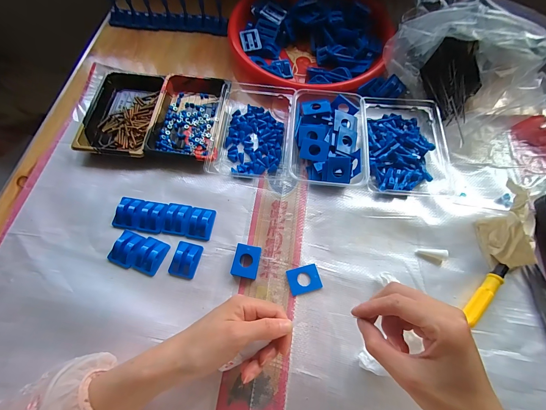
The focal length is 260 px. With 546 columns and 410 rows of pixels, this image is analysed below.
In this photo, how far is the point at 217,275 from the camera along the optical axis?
34.4cm

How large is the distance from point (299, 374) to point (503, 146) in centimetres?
47.3

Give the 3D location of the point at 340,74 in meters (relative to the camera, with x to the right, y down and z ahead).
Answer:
(0.116, -0.226, 0.460)

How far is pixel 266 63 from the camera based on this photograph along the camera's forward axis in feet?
1.618

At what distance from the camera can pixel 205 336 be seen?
242 millimetres

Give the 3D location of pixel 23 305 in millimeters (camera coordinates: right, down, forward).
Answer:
(-309, 125, 319)

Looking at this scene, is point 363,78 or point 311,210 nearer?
point 311,210

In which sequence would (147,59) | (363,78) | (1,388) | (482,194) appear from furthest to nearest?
(147,59) > (363,78) > (482,194) > (1,388)

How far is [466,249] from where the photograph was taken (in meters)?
0.367

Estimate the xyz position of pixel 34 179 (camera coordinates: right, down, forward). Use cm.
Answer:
(-35.7, -3.8, 38.6)

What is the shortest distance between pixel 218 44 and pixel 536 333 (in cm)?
66.3

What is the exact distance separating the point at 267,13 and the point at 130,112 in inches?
12.72

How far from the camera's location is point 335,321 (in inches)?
12.85

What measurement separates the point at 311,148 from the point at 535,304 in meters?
0.349

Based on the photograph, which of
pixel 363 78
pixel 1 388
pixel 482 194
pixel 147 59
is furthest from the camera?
pixel 147 59

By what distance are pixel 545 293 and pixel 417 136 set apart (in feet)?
0.860

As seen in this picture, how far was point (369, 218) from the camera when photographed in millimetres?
379

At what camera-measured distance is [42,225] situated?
1.182ft

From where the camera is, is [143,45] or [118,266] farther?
[143,45]

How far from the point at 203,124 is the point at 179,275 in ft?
0.804

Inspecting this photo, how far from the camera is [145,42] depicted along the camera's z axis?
1.735ft

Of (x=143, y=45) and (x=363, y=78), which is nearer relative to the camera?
(x=363, y=78)

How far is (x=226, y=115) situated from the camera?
0.434 meters
